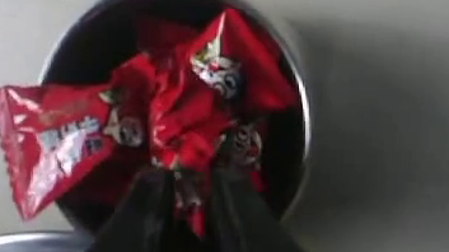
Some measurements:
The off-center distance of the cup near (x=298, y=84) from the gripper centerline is 24 mm right.
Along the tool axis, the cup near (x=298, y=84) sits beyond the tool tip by 27 mm.
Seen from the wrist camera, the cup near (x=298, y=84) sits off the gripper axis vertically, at 14 mm up.
